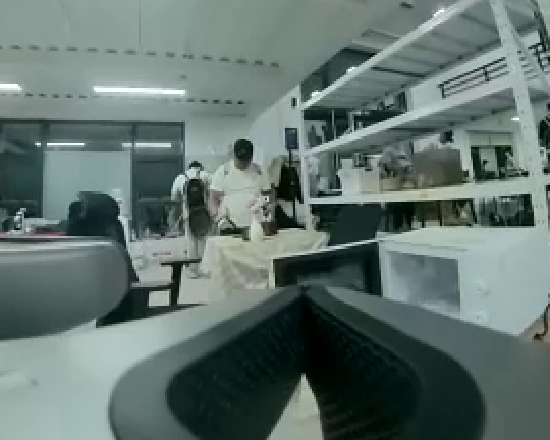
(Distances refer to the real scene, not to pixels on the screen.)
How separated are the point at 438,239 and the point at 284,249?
1.376m

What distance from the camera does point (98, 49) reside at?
2.982 m

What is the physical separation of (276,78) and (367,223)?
3.057m

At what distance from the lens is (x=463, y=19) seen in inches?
42.54

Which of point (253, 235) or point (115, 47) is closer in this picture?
point (253, 235)

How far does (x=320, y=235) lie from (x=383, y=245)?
1.347 meters

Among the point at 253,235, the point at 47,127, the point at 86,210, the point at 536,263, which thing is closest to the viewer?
the point at 536,263

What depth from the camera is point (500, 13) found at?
805 millimetres

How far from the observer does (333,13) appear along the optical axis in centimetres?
249.9

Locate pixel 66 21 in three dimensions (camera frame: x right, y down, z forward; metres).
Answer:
(-2.126, -1.772, 2.327)

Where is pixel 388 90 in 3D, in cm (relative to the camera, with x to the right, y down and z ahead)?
(88.8, -99.6, 215.0)

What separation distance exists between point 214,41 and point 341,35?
1428 mm

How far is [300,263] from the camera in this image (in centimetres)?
89.4

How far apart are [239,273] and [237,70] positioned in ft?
9.212

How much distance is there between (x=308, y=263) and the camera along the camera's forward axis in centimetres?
90.1

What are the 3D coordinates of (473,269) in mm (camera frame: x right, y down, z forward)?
(433, 131, 616)

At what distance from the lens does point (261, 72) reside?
3.785 meters

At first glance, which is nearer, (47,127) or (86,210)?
(86,210)

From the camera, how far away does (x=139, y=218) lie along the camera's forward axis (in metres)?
5.187

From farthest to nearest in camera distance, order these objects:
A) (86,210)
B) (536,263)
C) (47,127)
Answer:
(47,127) → (86,210) → (536,263)

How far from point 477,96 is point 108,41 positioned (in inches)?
139.02

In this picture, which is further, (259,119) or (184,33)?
(259,119)

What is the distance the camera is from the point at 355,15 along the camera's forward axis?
7.647 ft
